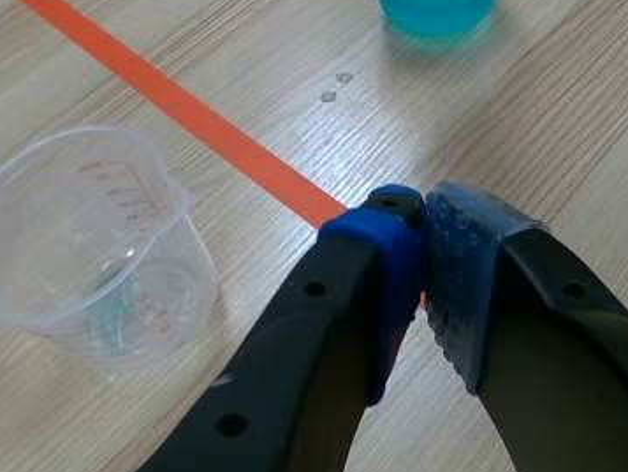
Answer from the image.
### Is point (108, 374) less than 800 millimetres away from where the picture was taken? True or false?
True.

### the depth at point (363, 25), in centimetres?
The camera is separated from point (363, 25) by 44.2 centimetres.

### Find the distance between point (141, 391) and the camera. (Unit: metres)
In camera coordinates, point (141, 391) has a depth of 0.338 metres.

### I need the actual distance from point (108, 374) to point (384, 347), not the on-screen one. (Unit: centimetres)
The distance from point (108, 374) to point (384, 347) is 27.9 centimetres.

